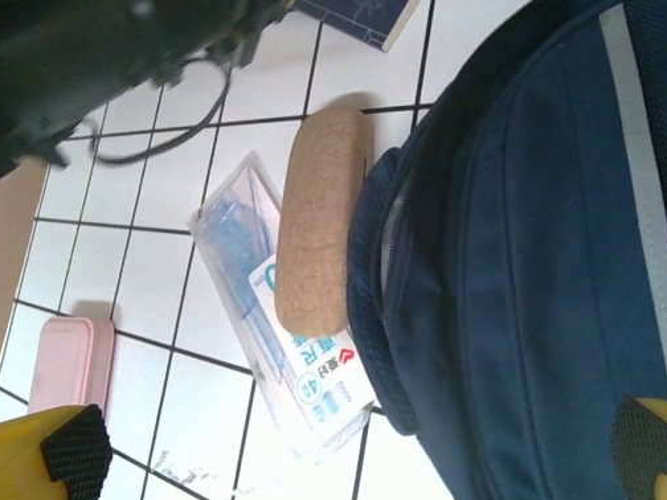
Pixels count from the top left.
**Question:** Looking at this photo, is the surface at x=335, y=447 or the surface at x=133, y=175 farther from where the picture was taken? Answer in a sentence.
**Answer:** As for the surface at x=335, y=447 and the surface at x=133, y=175, the farther away is the surface at x=133, y=175.

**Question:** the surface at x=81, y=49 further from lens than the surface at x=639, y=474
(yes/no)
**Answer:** Yes.

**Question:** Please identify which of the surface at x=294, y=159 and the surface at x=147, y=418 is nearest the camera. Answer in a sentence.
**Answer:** In the depth comparison of the surface at x=294, y=159 and the surface at x=147, y=418, the closer one is the surface at x=294, y=159.

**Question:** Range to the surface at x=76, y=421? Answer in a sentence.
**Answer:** The surface at x=76, y=421 lies at roughly 3.4 in from the camera.

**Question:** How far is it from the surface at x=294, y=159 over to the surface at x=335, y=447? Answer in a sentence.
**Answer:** In the real scene, the surface at x=294, y=159 and the surface at x=335, y=447 are separated by 7.6 in, point to point.

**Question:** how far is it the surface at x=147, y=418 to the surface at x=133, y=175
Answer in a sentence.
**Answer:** Between the surface at x=147, y=418 and the surface at x=133, y=175, the distance is 9.4 in.

